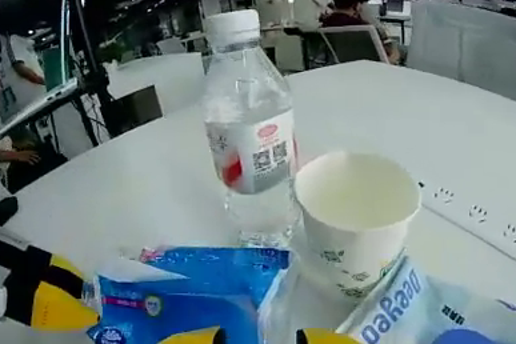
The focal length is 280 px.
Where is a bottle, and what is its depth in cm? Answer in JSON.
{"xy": [251, 147], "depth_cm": 18.0}
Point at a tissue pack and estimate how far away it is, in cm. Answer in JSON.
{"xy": [184, 299], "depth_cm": 16.0}
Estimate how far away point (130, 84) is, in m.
1.821
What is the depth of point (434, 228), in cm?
22.3
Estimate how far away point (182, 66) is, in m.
2.073
